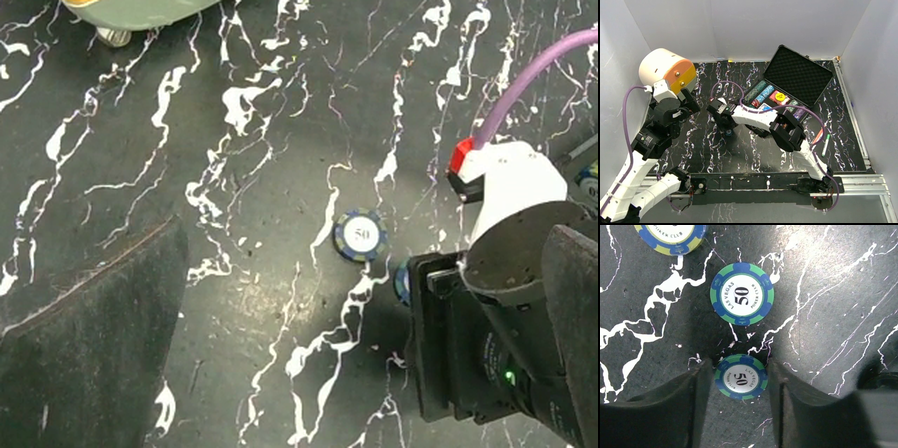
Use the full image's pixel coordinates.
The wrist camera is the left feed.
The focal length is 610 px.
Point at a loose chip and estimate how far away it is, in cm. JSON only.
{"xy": [358, 235], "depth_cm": 45.3}
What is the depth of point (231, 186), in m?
0.45
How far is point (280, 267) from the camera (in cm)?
43.5
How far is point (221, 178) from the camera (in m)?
0.44
